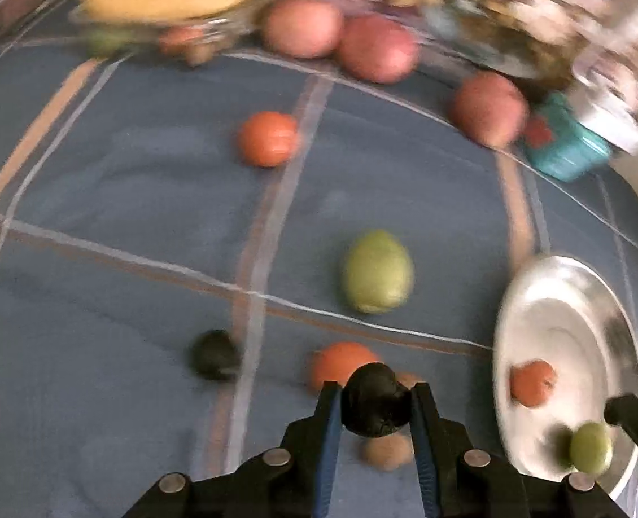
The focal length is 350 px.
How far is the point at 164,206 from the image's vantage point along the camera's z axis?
8.03 inches

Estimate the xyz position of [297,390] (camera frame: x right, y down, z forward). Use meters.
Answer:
(-0.013, 0.071, 0.180)

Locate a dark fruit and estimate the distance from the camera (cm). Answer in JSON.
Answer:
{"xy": [375, 400], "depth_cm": 10.7}

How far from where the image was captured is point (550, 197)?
31.7 centimetres

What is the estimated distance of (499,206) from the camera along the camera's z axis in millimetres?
279

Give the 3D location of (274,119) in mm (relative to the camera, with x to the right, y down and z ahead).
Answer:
(-31, -92, 216)

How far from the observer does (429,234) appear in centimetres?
24.6

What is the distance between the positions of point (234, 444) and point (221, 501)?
108 millimetres

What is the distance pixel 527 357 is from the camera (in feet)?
0.749

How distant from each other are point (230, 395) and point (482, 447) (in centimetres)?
16.7

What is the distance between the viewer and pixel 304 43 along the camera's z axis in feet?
0.908

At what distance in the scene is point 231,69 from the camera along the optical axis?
10.57 inches

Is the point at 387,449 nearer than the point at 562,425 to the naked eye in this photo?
Yes

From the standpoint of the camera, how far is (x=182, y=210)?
206mm

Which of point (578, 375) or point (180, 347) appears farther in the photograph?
point (578, 375)

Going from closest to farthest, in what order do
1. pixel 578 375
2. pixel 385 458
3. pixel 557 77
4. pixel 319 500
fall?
pixel 319 500 < pixel 385 458 < pixel 578 375 < pixel 557 77

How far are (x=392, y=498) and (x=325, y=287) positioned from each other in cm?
13.5

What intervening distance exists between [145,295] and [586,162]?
446 millimetres
